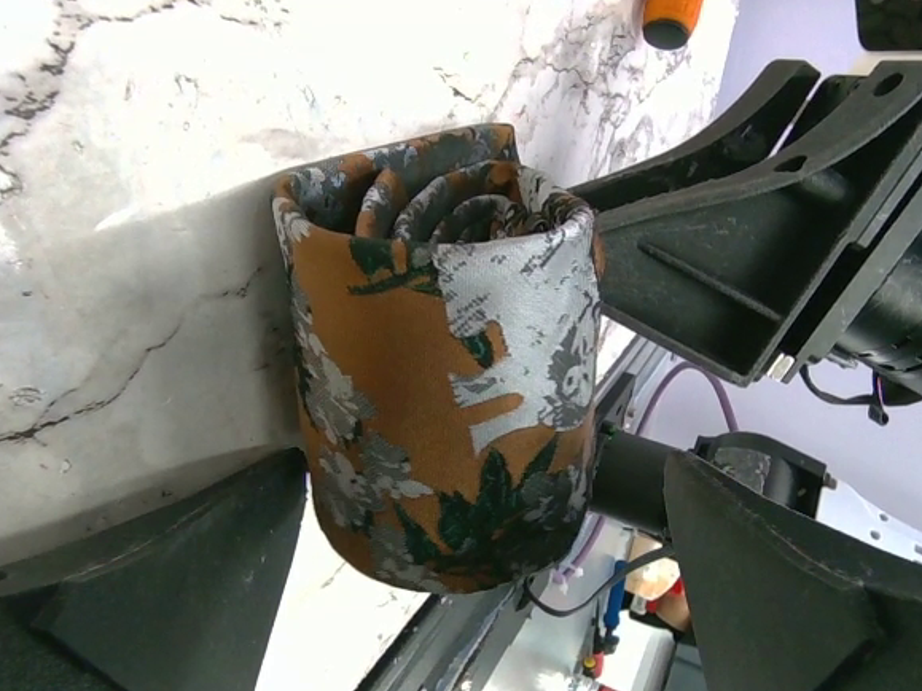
[request] Can u tell how long the fabric at (445, 269) is
A) 49 millimetres
B) 33 millimetres
C) 71 millimetres
D) 104 millimetres
[reply] D
[request] How wide do my fingers need to spread to hold the fabric at (445, 269)?
A) 348 millimetres
B) 104 millimetres
C) 57 millimetres
D) 190 millimetres
[reply] C
[request] Give me the range from the camera to the fabric at (445, 269).
A) 280 millimetres
B) 54 millimetres
C) 162 millimetres
D) 93 millimetres
[reply] D
